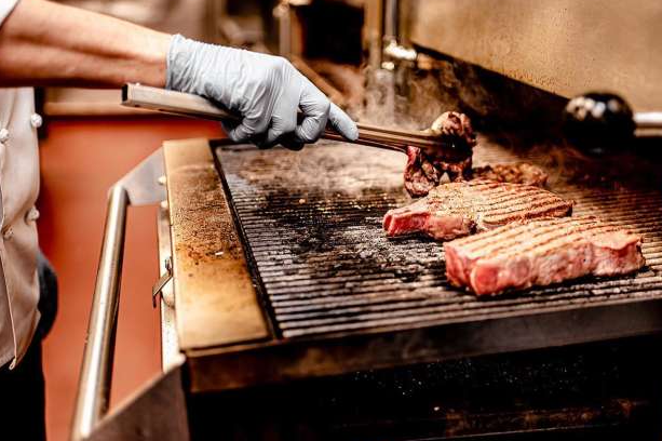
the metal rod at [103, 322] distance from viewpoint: 103.6 cm
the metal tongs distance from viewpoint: 109.2 cm
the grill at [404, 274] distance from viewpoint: 106.2 cm
